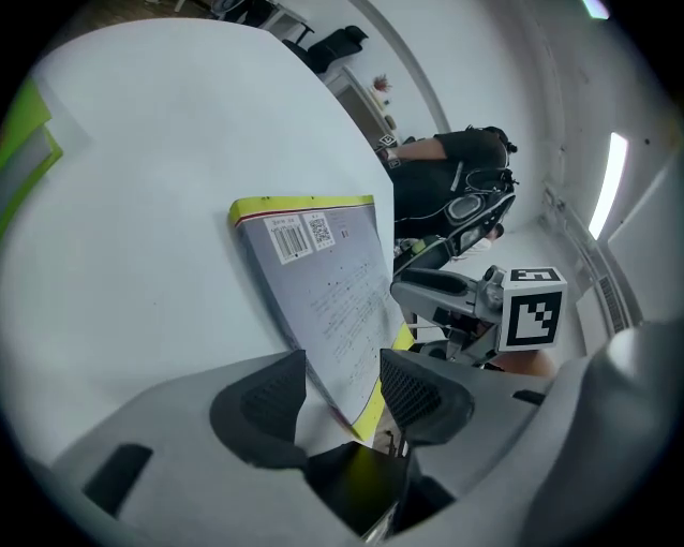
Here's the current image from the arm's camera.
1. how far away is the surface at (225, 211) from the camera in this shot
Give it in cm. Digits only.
9.5
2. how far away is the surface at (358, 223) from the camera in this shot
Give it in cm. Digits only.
20.4
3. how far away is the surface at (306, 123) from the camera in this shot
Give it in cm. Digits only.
18.7
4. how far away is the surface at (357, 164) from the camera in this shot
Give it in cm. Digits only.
29.5
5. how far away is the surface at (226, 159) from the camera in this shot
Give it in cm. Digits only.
9.6
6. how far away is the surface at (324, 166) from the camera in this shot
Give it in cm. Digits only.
20.2
